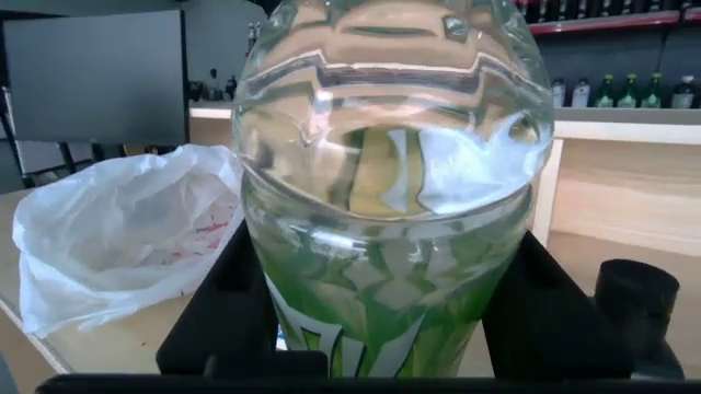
- How much farther than the spot at pixel column 38, row 305 is the spot at pixel column 26, row 117 from the camera, in inches? Roughly is fine.
- ~27 inches
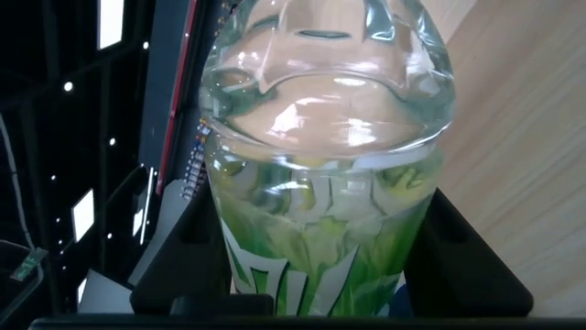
- How much farther than the spot at pixel column 508, row 177 is the spot at pixel column 449, row 27 from the camera, in inches? Roughly is fine.
- ~5 inches
